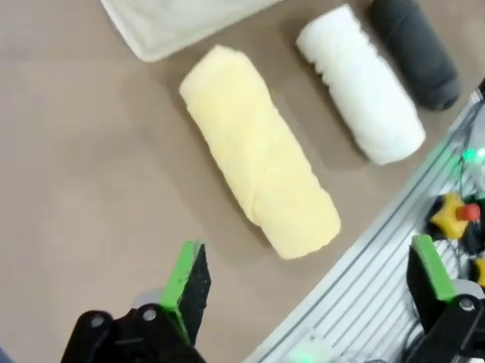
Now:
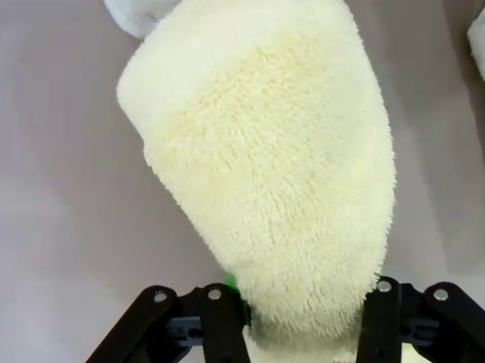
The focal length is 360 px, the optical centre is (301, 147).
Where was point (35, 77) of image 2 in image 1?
[94, 84]
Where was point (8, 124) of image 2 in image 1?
[78, 109]
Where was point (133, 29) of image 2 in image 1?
[144, 59]
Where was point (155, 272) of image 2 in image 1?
[168, 179]
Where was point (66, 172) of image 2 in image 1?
[115, 130]
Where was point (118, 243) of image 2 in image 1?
[146, 165]
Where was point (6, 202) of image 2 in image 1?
[76, 154]
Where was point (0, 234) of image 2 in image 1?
[70, 176]
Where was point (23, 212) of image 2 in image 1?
[88, 158]
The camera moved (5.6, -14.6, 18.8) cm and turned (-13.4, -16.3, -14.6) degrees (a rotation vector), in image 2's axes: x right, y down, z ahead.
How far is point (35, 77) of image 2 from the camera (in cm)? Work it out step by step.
In image 1: (94, 84)
Lens distortion: too large to triangulate
Depth ≈ 15.2 cm
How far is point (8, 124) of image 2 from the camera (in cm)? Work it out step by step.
In image 1: (78, 109)
Lens distortion: too large to triangulate
Depth ≈ 15.0 cm
